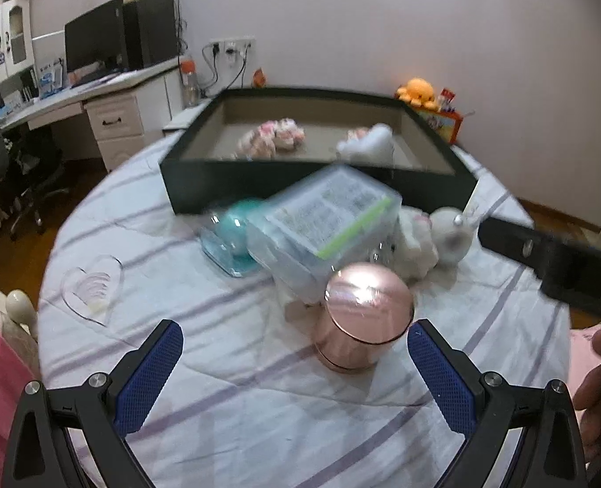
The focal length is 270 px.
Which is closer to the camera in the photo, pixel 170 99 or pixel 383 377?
pixel 383 377

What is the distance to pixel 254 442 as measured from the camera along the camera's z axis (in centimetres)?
11.2

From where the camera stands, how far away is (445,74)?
1094mm

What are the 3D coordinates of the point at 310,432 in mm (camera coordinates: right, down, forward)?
(6, 99, 118)

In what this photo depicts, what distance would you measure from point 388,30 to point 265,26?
1.984ft

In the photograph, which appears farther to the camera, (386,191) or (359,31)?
(359,31)

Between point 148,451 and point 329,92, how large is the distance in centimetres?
45.1

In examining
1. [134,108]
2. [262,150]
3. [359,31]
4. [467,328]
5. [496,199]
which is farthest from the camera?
[359,31]

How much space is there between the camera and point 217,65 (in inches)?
45.99

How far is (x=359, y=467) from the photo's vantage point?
103 mm

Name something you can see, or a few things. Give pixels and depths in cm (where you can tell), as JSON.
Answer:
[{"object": "dark shallow box", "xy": [270, 176], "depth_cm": 20.8}, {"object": "pink metal jar", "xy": [363, 317], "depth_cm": 12.0}, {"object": "white figurine", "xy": [436, 240], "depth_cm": 17.9}, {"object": "chair", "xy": [16, 163]}, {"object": "teal dome case", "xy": [233, 235], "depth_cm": 19.2}, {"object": "monitor", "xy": [96, 41]}]

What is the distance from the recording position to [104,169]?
1598 millimetres

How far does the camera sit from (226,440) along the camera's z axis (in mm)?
112

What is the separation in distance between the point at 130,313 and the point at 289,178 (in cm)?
15.6

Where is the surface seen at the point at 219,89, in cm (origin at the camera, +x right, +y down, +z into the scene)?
(-43.8, -84.9, 127.2)

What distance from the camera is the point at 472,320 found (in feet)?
0.546

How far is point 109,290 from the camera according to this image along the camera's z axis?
0.167 meters

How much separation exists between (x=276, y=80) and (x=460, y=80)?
1011mm
